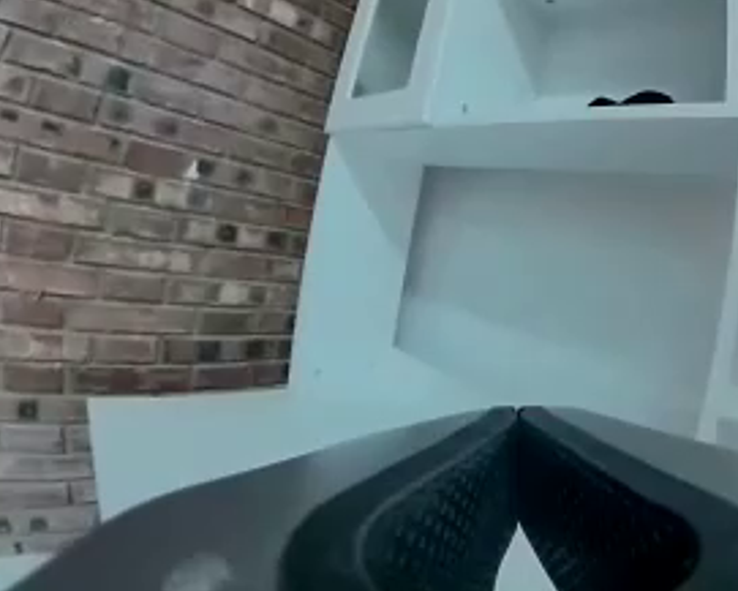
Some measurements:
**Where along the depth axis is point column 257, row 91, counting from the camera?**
77.9 cm.

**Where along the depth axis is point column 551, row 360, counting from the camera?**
68.6 cm.

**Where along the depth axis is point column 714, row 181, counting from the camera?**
43.7 cm.

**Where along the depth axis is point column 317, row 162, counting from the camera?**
89.6 cm.

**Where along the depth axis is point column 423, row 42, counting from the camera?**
53.6 cm.

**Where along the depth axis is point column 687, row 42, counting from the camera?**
41.8 cm.

